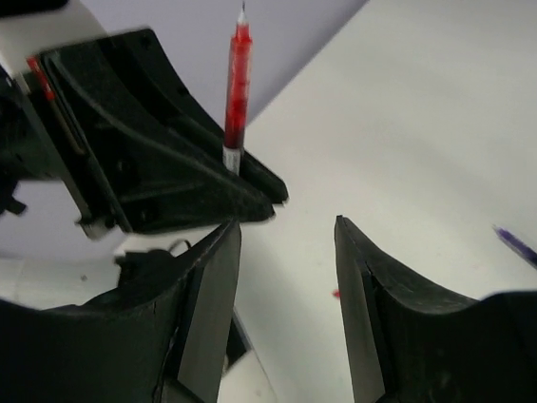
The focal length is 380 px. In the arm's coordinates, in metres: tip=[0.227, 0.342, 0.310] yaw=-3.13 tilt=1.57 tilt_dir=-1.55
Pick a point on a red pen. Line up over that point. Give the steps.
Red pen: at (238, 89)
Going straight down, the gripper lands at: (463, 369)
Gap right in the picture ≈ -0.003 m
Gap up in the picture ≈ 0.050 m
Picture right, in the arm's axes = (cos(yaw), sin(yaw)) = (cos(-3.13), sin(-3.13)) = (-1.000, -0.012)
Picture up, in the arm's axes = (-sin(yaw), cos(yaw)) = (0.012, -1.000)
Move = gap right × picture right + gap up × picture up = -0.003 × (-1.000, -0.012) + 0.050 × (0.012, -1.000) = (0.004, -0.050) m
Target = tip + move = (0.227, 0.342) + (0.004, -0.050) = (0.231, 0.292) m
Length of the move = √(0.004² + (-0.050)²) = 0.050 m
Already lined up (within 0.02 m)? 0.050 ≥ 0.02, so no
